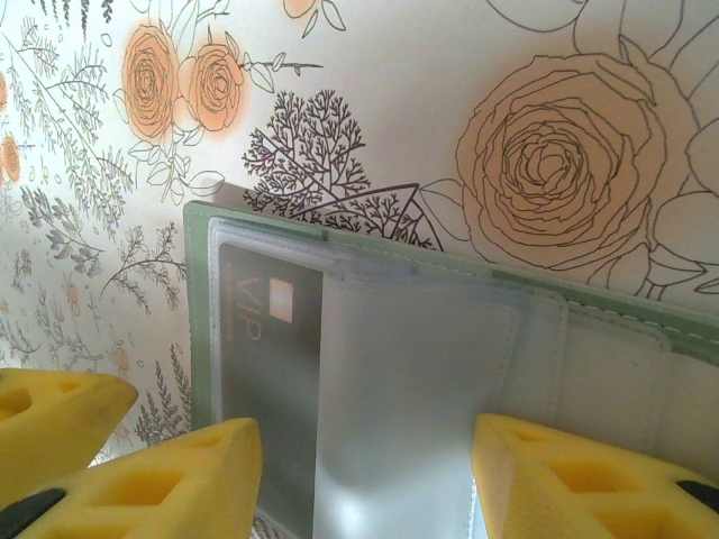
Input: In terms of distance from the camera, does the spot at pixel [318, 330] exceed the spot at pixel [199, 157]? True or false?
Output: false
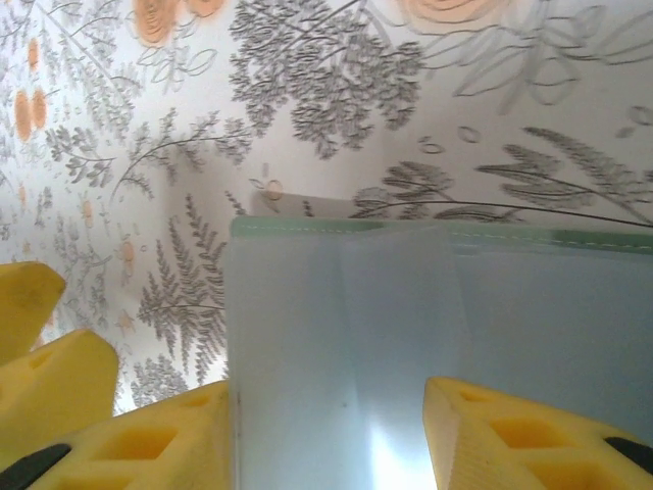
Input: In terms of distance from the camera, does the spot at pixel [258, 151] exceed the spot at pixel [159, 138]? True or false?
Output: false
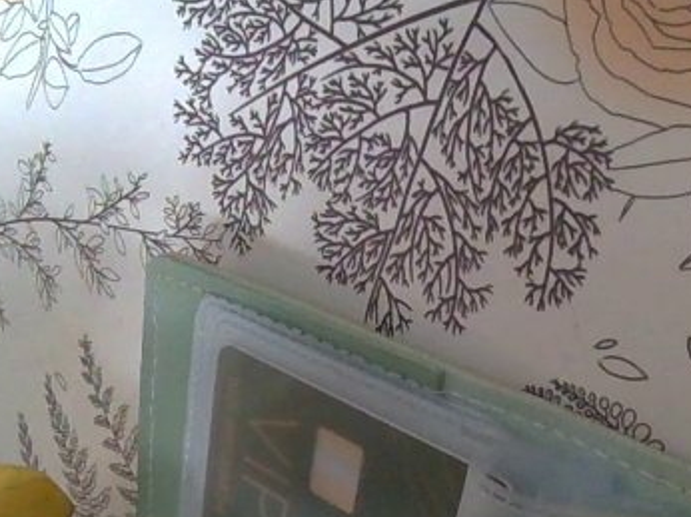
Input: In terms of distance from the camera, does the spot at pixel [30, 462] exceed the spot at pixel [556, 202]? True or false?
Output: true
